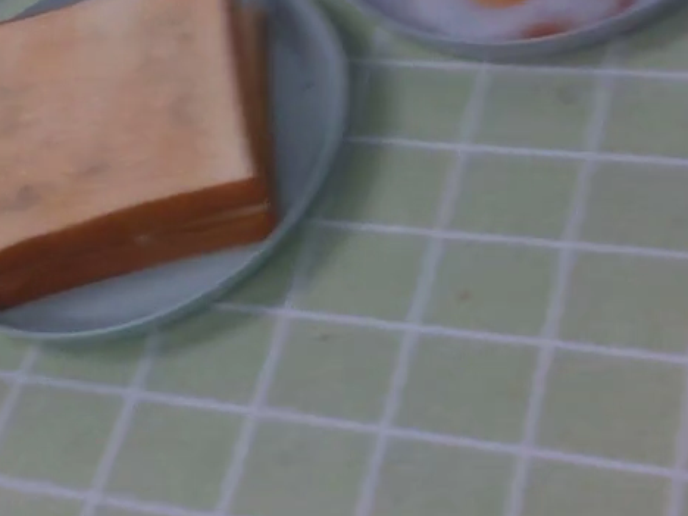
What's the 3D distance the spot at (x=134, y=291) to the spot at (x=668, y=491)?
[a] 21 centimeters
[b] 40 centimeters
a
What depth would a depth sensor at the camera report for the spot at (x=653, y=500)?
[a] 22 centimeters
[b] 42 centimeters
b
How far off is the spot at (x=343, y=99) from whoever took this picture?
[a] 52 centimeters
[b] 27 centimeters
a
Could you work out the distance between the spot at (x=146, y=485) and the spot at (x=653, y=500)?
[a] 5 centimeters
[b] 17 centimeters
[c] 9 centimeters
b
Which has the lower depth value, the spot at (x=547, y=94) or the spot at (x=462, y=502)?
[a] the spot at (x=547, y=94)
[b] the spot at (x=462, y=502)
b
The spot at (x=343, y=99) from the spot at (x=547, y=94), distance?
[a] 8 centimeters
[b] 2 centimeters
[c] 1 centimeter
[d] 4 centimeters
a
